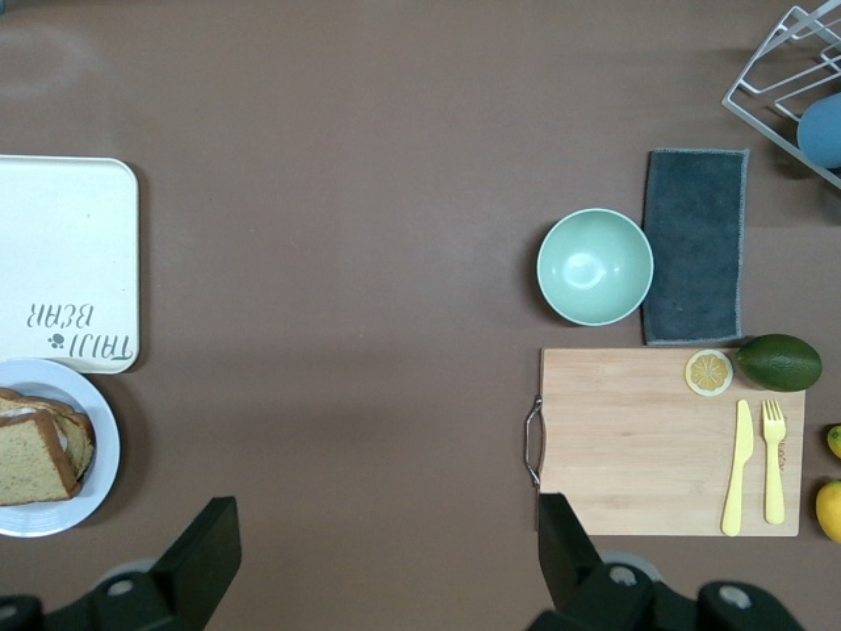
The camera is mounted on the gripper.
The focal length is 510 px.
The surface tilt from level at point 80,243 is 1°.
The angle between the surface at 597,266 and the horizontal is 10°.
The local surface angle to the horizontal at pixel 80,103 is 0°.
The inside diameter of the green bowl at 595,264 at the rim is 122 mm.
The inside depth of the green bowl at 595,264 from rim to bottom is 33 mm.
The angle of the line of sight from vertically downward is 3°.
